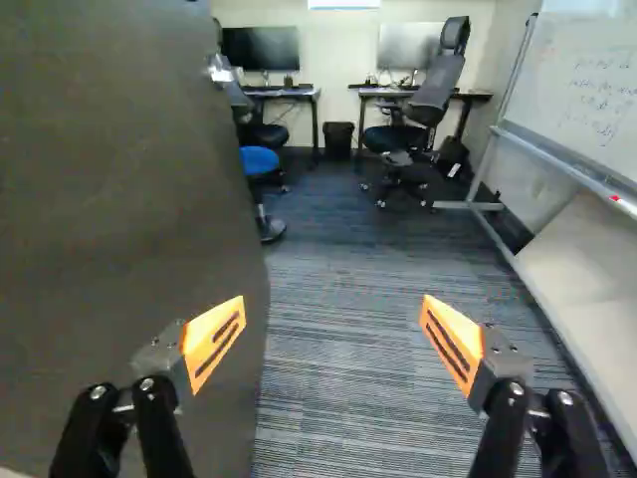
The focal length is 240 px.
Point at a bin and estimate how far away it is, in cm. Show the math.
Location: (338, 137)
Edge pixels: (324, 141), (350, 141)
Size in the image = 350 − 324 = 26 px
True size ≈ 30.9 cm
Distance = focal length × true size / size in the image = 240 × 30.9 / 26 = 285.2 cm
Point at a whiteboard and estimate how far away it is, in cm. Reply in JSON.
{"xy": [587, 90], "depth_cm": 90.1}
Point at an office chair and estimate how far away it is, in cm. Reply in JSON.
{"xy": [428, 95], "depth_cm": 171.1}
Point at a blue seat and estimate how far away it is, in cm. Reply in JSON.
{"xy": [260, 160], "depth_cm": 130.9}
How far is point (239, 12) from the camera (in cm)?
233.7
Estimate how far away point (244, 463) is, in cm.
67.0
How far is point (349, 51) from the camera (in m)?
2.430
